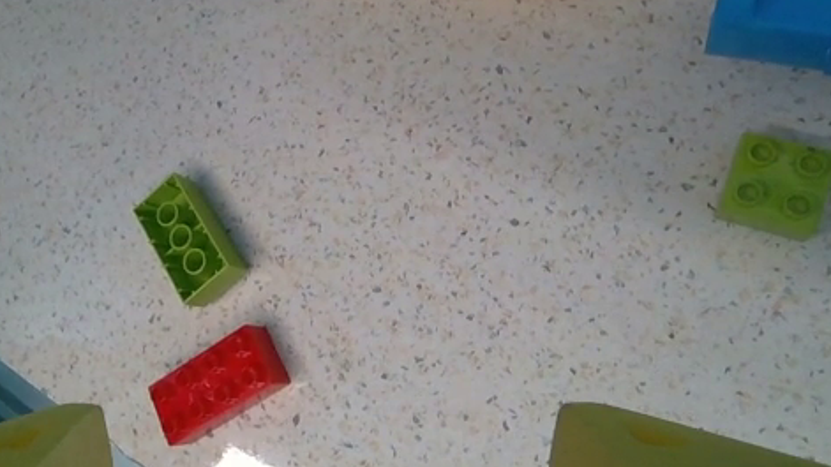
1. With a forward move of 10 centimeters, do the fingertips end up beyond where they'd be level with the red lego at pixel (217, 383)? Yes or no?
no
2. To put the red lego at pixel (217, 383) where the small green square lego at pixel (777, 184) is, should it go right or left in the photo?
right
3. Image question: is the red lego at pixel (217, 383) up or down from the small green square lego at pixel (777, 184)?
down
